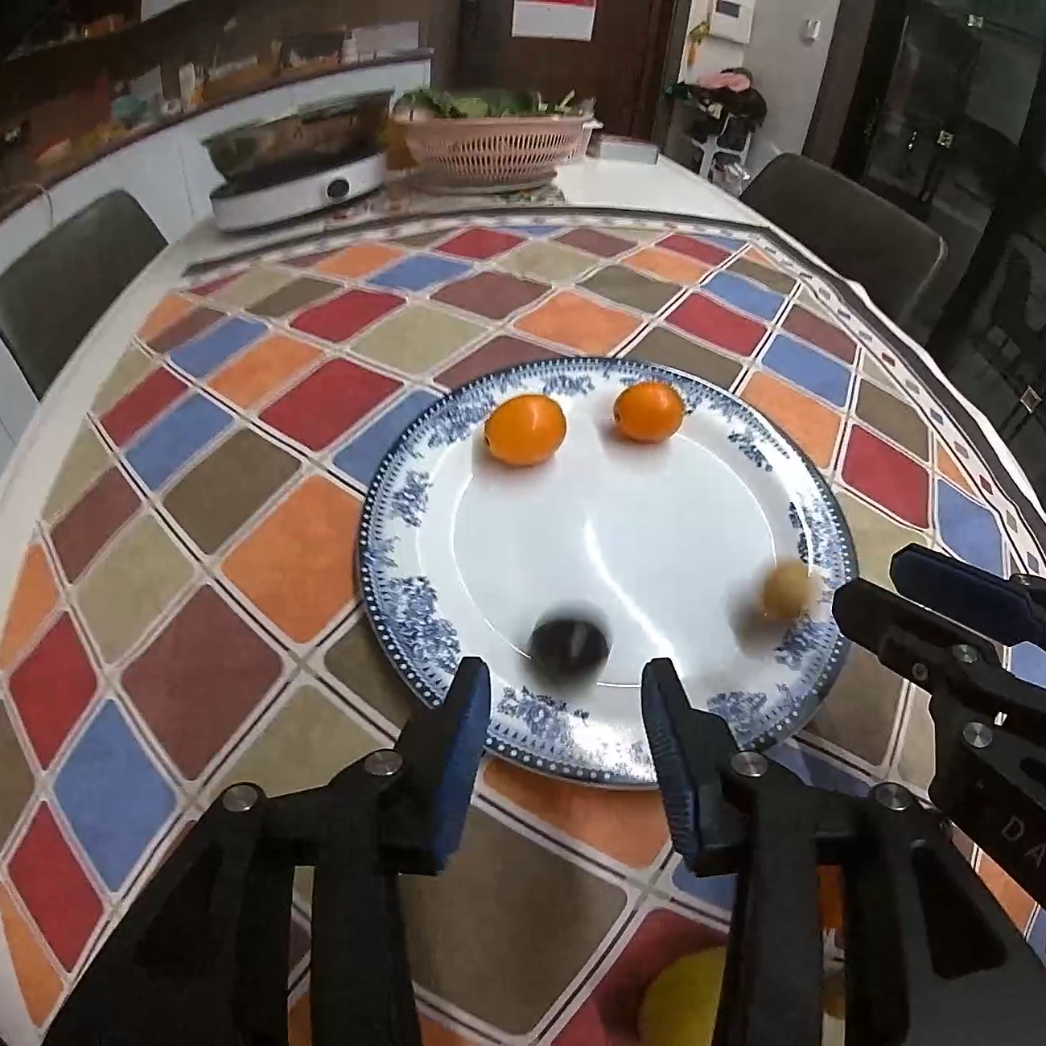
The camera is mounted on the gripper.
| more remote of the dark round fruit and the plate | the plate |
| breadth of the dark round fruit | 27mm |
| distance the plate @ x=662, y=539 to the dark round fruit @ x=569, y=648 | 74mm |
